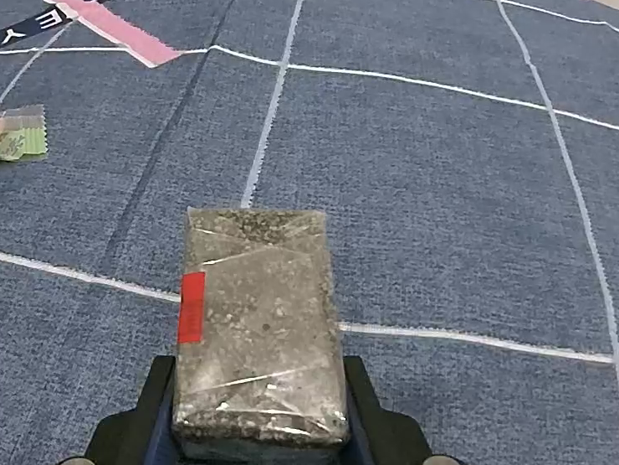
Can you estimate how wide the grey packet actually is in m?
That'd be about 0.034 m.

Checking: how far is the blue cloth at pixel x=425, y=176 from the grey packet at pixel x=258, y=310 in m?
About 0.096 m apart.

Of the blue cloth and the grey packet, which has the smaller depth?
The grey packet is nearer.

